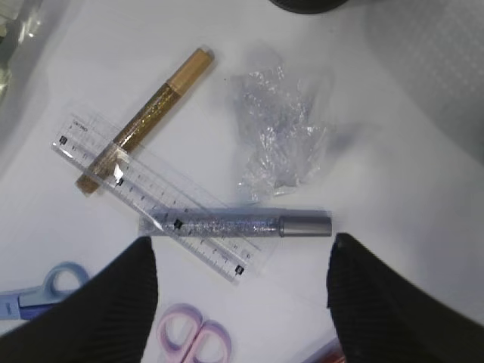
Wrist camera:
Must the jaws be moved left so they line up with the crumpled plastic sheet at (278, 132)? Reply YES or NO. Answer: NO
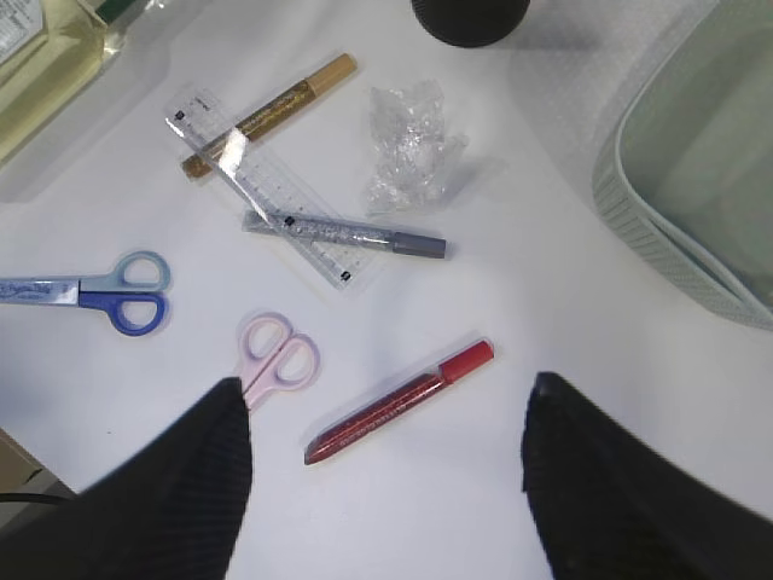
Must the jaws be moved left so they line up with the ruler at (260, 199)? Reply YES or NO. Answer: YES
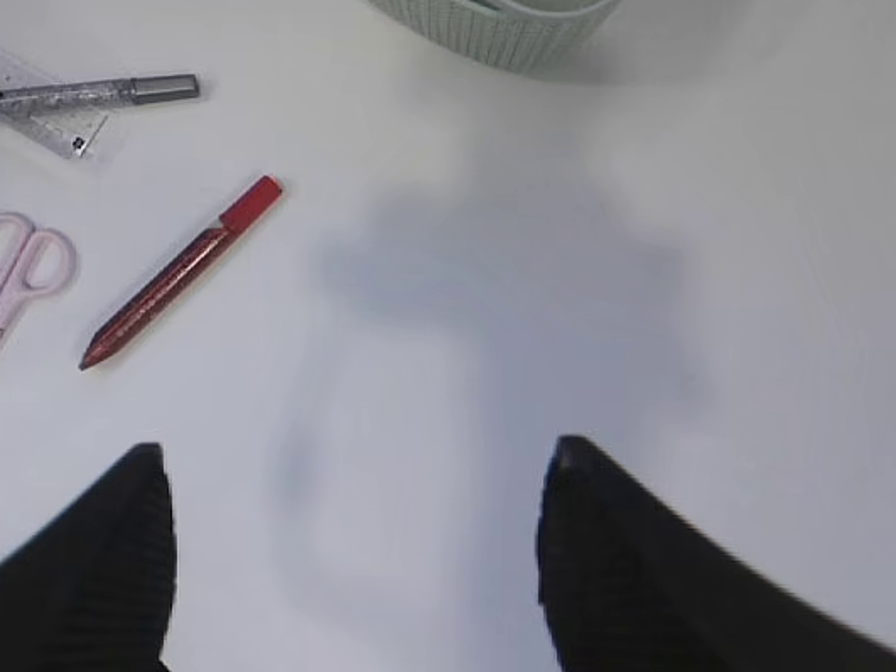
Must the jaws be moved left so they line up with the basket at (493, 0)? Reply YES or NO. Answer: NO
